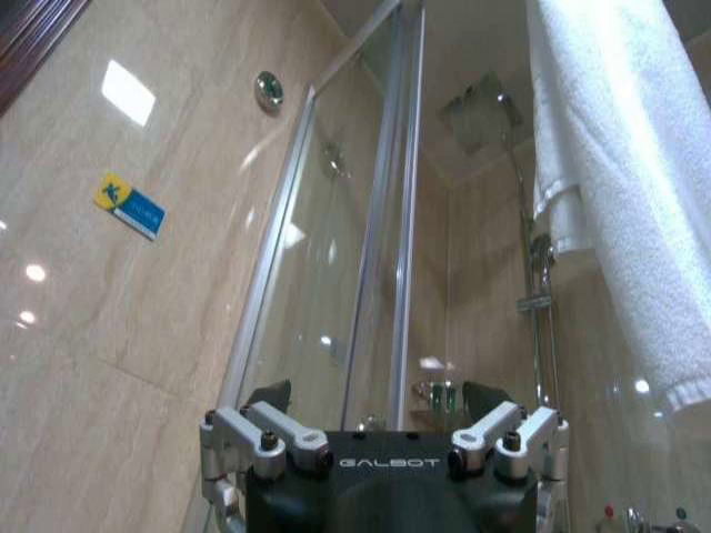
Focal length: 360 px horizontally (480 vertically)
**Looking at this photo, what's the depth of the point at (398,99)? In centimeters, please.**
Somewhere near 76.8 cm.

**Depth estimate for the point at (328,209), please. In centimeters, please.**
I'd say 88.8 cm.

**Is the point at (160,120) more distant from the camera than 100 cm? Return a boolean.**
false

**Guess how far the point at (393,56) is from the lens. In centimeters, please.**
Around 84.6 cm.

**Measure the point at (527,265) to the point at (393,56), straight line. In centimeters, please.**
Somewhere around 77.1 cm.

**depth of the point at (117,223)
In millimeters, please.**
About 721 mm from the camera.

